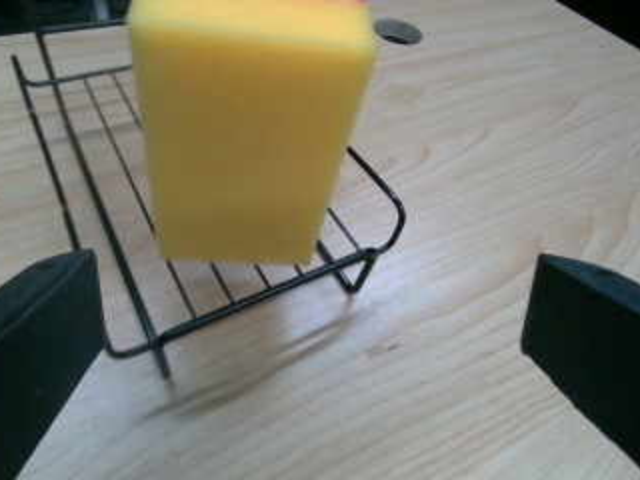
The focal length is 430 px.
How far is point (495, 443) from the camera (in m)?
0.198
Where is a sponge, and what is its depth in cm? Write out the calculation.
Location: (249, 129)
Edges: (143, 133), (351, 133)
Span in pixels = 351 - 143 = 208 px
Real span ≈ 6.7 cm
Depth = focal length · real span / span in pixels = 430 · 6.7 / 208 = 13.9 cm
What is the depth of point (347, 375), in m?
0.210
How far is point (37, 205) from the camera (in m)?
0.249
